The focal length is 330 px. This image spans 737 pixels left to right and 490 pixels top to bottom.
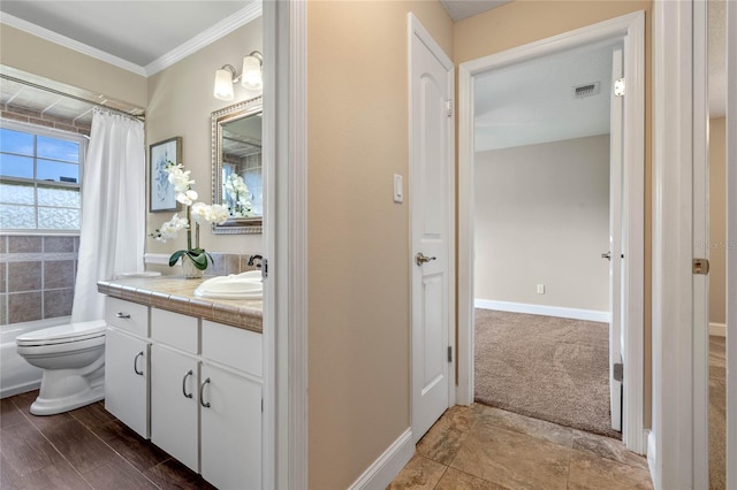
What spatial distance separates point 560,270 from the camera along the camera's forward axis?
436cm

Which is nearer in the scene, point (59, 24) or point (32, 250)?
point (59, 24)

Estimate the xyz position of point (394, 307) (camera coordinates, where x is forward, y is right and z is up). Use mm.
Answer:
(1421, 112, -271)

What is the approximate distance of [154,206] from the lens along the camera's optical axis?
8.68 ft

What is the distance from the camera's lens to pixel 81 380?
6.81 ft

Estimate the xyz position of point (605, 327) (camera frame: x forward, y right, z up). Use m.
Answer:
(3.79, 2.73, -0.95)

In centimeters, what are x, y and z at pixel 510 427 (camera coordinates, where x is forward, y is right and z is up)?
(178, 77, -99)

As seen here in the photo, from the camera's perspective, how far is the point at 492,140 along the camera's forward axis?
14.5 feet

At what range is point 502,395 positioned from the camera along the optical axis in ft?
6.99

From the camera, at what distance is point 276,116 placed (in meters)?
0.94

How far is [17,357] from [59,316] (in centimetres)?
51

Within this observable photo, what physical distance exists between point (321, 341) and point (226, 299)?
1.51 ft

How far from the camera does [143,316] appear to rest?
156 cm

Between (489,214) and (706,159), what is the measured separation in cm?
383

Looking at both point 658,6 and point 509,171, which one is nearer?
point 658,6

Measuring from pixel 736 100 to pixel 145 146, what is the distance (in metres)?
3.32

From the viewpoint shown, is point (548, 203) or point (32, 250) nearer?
point (32, 250)

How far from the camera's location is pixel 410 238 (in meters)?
1.53

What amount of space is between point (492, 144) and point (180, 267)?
4.08m

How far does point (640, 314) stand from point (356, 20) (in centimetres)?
179

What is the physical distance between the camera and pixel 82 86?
2365 mm

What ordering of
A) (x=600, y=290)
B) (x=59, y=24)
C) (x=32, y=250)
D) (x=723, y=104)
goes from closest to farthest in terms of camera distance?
(x=723, y=104), (x=59, y=24), (x=32, y=250), (x=600, y=290)

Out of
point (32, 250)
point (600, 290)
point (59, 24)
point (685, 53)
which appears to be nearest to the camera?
point (685, 53)
